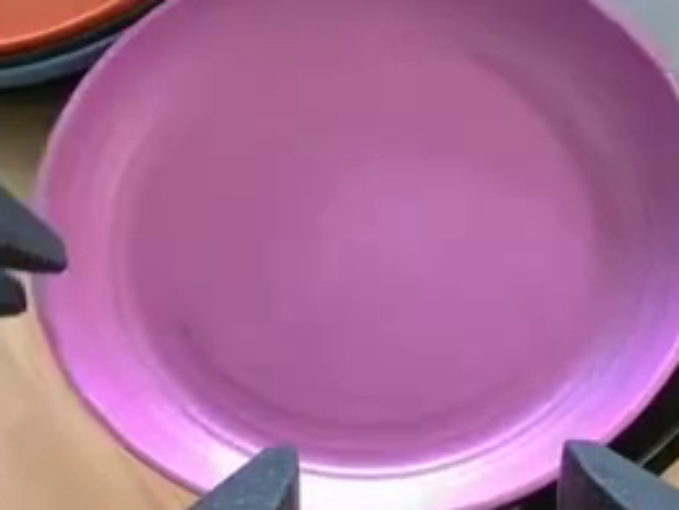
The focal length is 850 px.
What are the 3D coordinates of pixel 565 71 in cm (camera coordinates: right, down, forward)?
(6.8, -5.4, 25.7)

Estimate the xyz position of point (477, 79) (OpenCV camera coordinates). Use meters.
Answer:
(0.043, -0.054, 0.267)

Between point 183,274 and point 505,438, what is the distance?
4.31 inches

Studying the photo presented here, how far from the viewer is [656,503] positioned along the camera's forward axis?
83 mm

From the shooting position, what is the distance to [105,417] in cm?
22.5

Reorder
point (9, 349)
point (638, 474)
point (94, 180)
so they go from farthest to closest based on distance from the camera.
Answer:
point (9, 349) > point (94, 180) > point (638, 474)

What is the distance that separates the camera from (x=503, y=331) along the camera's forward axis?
24.0 cm

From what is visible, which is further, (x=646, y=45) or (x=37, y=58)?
(x=37, y=58)

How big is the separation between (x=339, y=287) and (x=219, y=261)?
0.125 feet

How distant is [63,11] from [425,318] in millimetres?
172

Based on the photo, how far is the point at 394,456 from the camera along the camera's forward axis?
8.61 inches

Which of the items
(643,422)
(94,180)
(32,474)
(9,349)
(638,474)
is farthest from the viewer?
(9,349)

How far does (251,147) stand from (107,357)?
0.082 metres

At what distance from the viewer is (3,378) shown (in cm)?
45.1

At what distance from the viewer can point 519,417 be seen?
22.0 centimetres

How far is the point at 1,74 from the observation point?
0.959 ft

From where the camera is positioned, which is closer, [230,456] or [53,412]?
[230,456]

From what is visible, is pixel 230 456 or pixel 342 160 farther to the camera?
pixel 342 160

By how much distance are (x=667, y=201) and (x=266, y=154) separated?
4.79 inches

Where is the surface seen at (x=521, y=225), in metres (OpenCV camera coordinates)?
(0.054, -0.008, 0.251)

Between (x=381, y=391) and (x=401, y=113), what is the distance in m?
0.090

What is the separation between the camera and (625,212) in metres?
0.239

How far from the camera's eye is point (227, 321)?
0.830ft
